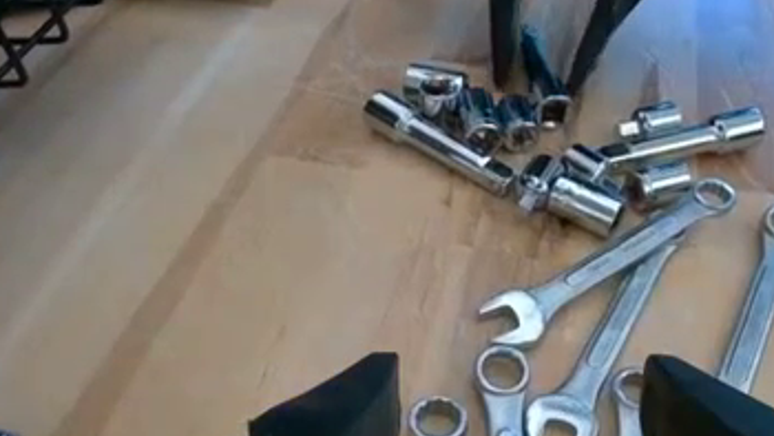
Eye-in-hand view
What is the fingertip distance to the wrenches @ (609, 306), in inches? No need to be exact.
Approximately 6 in
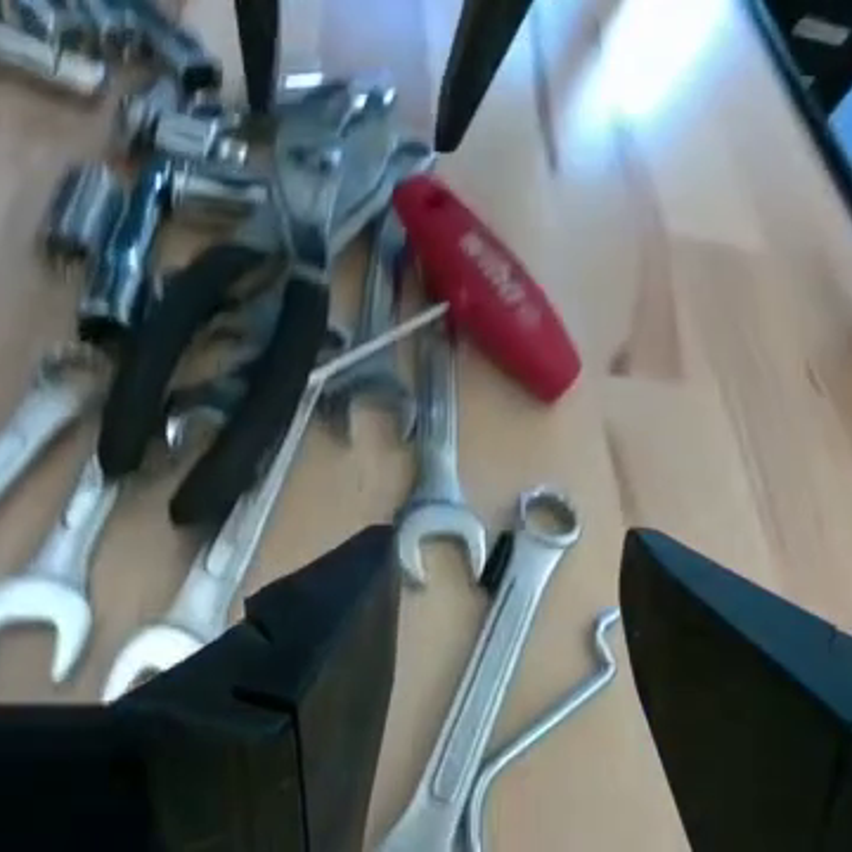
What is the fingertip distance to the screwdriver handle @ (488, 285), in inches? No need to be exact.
Approximately 5 in
